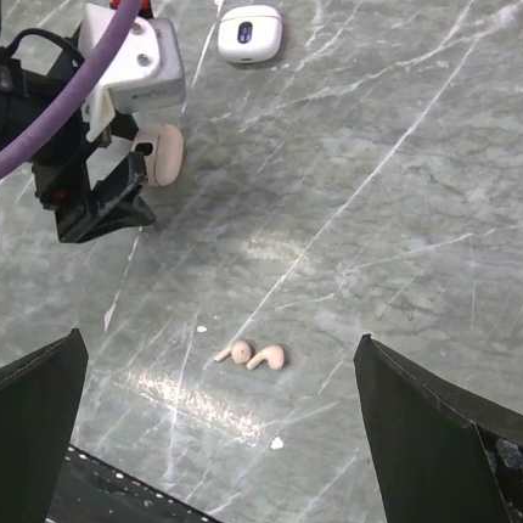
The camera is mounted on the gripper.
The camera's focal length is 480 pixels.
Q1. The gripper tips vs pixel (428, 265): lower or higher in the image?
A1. Lower.

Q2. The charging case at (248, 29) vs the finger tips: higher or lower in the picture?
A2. Higher.

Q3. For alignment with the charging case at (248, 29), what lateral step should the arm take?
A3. Right 1.4 cm.

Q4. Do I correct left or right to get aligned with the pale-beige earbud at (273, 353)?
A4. Right.

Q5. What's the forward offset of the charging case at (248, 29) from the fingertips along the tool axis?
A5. 33.0 cm.

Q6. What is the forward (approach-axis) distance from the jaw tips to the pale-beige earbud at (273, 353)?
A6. 11.3 cm.

